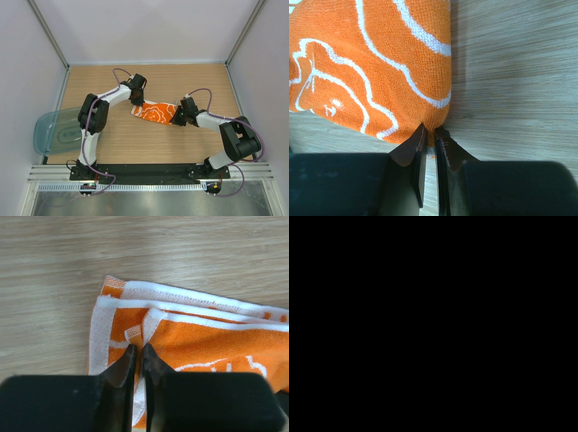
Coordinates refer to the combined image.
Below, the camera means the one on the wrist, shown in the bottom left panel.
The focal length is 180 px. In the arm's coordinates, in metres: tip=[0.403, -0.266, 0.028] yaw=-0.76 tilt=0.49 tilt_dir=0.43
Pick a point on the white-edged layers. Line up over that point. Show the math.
White-edged layers: at (137, 337)
Spot straight below the gripper: (138, 339)
Gap right in the image ≈ -0.003 m
Gap up in the image ≈ 0.011 m
Image right, in the arm's axes = (cos(yaw), sin(yaw)) = (cos(-0.76), sin(-0.76)) = (0.725, -0.689)
Image up, in the arm's axes = (-sin(yaw), cos(yaw)) = (0.689, 0.725)
Move = gap right * image right + gap up * image up = -0.003 * (0.725, -0.689) + 0.011 * (0.689, 0.725) = (0.005, 0.010) m
Target = tip + move = (0.403, -0.266) + (0.005, 0.010) = (0.408, -0.256) m
Distance to move = sqrt(0.005^2 + 0.010^2) = 0.011 m
Lined up before the move (within 0.02 m)? 0.011 < 0.02, so yes
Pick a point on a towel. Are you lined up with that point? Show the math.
Towel: at (203, 337)
Spot straight below the gripper: (138, 339)
Gap right in the image ≈ 0.055 m
Gap up in the image ≈ 0.004 m
Image right, in the arm's axes = (cos(yaw), sin(yaw)) = (cos(-0.76), sin(-0.76)) = (0.725, -0.689)
Image up, in the arm's axes = (-sin(yaw), cos(yaw)) = (0.689, 0.725)
Move = gap right * image right + gap up * image up = 0.055 * (0.725, -0.689) + 0.004 * (0.689, 0.725) = (0.043, -0.035) m
Target = tip + move = (0.403, -0.266) + (0.043, -0.035) = (0.446, -0.301) m
Distance to move = sqrt(0.043^2 + (-0.035)^2) = 0.055 m
Lined up (within 0.02 m)? 0.055 >= 0.02, so no
